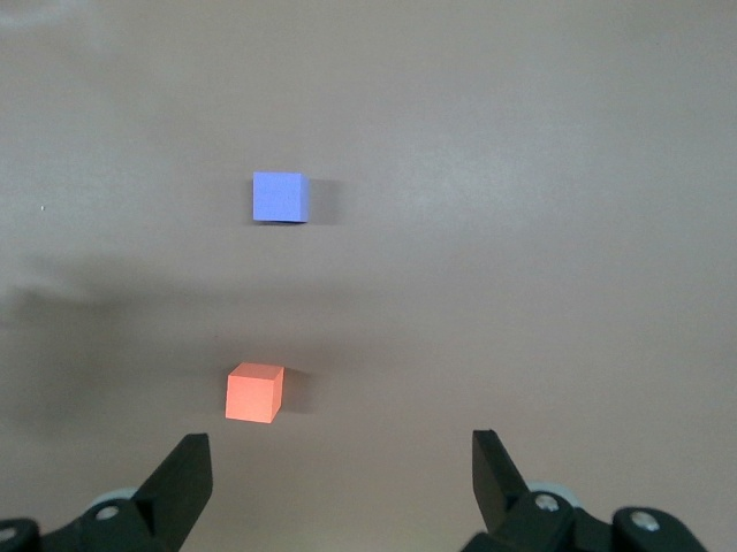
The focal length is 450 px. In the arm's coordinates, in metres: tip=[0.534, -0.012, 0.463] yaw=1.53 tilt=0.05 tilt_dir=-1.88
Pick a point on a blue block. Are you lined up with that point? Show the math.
Blue block: pixel (280, 192)
Going straight down, the gripper lands at: (378, 287)
Gap right in the picture: about -0.117 m
Gap up in the picture: about 0.126 m
Picture right, in the arm's axes = (cos(yaw), sin(yaw)) = (cos(1.53), sin(1.53)) = (0.041, 0.999)
Picture up, in the arm's axes = (-sin(yaw), cos(yaw)) = (-0.999, 0.041)
Move = gap right * picture right + gap up * picture up = -0.117 * (0.041, 0.999) + 0.126 * (-0.999, 0.041) = (-0.131, -0.112) m
Goal = tip + move = (0.534, -0.012) + (-0.131, -0.112) = (0.403, -0.124) m
Distance to move = sqrt((-0.131)^2 + (-0.112)^2) = 0.172 m
Lined up (within 0.02 m)? 0.172 >= 0.02, so no
